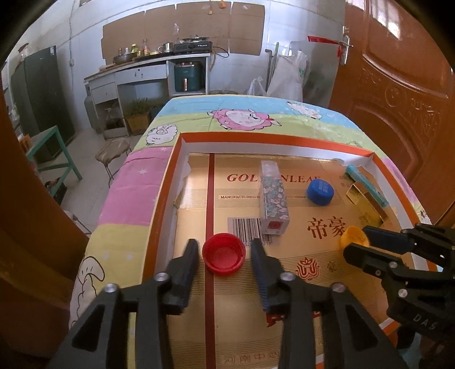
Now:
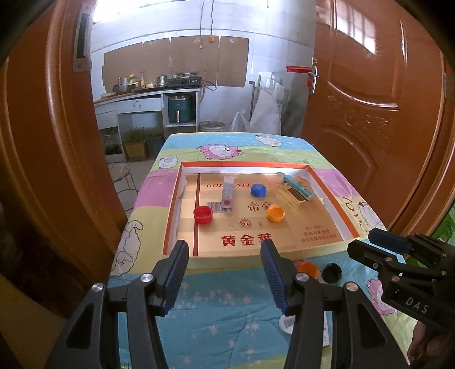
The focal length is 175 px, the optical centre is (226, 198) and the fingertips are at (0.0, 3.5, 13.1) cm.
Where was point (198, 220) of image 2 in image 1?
[214, 271]
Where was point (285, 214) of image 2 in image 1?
[367, 242]
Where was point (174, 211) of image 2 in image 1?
[161, 236]
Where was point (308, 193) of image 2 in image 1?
[381, 197]
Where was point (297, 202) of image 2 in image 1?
[375, 216]
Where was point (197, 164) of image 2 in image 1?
[209, 137]
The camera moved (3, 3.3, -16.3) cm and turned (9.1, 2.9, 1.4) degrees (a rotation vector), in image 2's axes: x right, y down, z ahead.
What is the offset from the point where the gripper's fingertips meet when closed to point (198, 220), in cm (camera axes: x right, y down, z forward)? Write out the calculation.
In image 1: (214, 271)
Lens distortion: small
Without the rotation = (214, 271) rotated by (-9.1, -2.9, -1.4) degrees = (206, 307)
Parallax in y = 307 - 220 = 87 px
Pixels from centre = 307 - 198 = 109 px
Depth = (focal length * move down - pixels from centre * move ahead) / parallax = (175 * 3.3 - 109 * (-16.3)) / 87 = (577.5 - (-1776.7)) / 87 = 2354.2 / 87 = 27.1 cm
Right of the camera = (x - centre x) * depth / focal length = (198 - 226) * 27.1 / 175 = -4.3 cm
Down from the camera = (y - centre y) * depth / focal length = (220 - 198) * 27.1 / 175 = 3.4 cm
Offset = (right, down, depth) - fingertips = (-4.3, 3.4, 27.1) - (0.0, 3.5, 13.1) = (-4.3, -0.1, 14.0) cm
Between the fingers? no
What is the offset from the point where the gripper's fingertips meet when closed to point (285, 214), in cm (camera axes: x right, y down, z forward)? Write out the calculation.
In image 1: (367, 242)
Lens distortion: too large to triangulate
Depth ~ 28.2 cm
Right of the camera ~ 9.9 cm
Down from the camera ~ 2.6 cm
Offset = (right, down, depth) - fingertips = (9.9, 2.6, 28.2) - (0.0, 3.5, 13.1) = (9.9, -0.9, 15.1) cm
Between the fingers? no
